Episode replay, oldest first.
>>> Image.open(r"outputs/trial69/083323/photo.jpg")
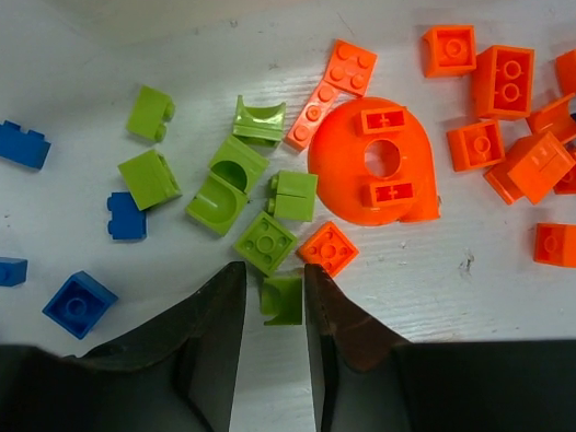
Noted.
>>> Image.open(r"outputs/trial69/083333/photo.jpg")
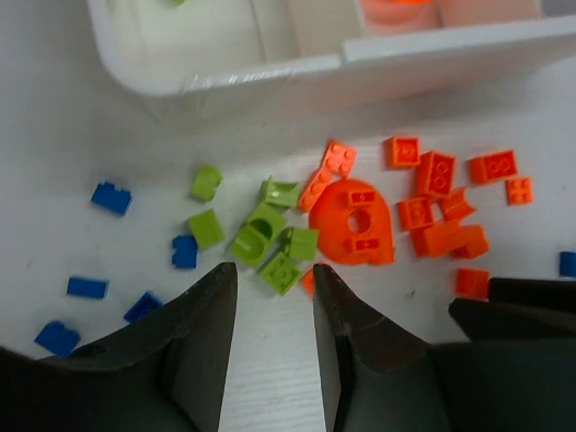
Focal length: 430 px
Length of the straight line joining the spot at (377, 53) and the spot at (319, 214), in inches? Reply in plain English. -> The spot at (377, 53) and the spot at (319, 214) sit about 4.0 inches from each other.
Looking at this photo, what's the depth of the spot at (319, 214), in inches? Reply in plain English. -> The z-distance from the camera to the spot at (319, 214) is 8.8 inches.
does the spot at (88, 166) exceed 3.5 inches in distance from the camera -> yes
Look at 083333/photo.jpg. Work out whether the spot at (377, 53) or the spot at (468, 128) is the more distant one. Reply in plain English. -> Checking the spot at (377, 53) against the spot at (468, 128), the farther from the camera turns out to be the spot at (468, 128).
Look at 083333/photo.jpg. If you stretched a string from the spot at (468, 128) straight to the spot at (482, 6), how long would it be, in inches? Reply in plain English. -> The estimated distance from the spot at (482, 6) to the spot at (468, 128) is 2.7 inches.
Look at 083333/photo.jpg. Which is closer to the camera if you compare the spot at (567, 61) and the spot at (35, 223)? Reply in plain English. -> In the depth comparison of the spot at (567, 61) and the spot at (35, 223), the closer one is the spot at (35, 223).
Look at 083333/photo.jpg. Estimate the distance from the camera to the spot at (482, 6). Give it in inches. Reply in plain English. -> Relative to the camera, the spot at (482, 6) sits at a depth of 8.4 inches.
